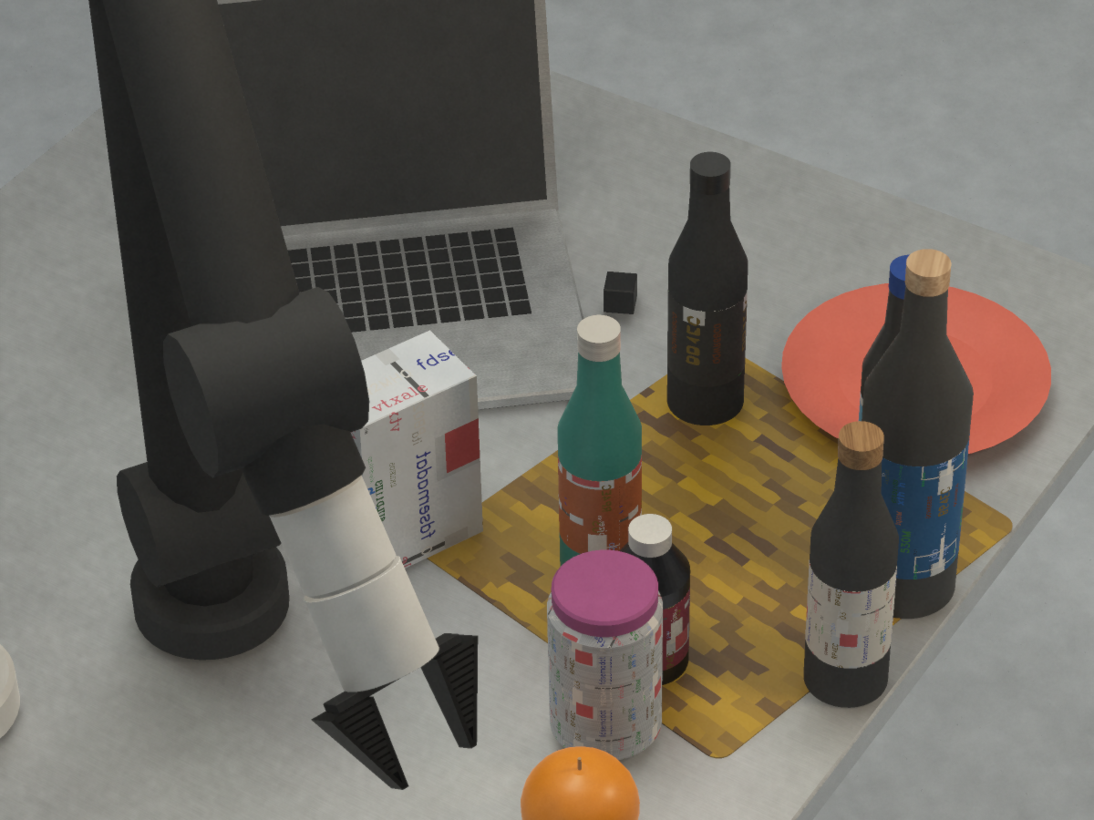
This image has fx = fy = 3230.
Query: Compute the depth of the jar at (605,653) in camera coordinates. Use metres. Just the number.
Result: 2.16
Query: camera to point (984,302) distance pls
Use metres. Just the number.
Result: 2.58
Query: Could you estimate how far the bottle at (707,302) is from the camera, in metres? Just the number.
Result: 2.42
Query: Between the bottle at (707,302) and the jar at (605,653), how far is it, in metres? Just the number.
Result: 0.36
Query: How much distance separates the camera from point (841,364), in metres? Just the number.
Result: 2.54
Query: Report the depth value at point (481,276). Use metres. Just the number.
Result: 2.62
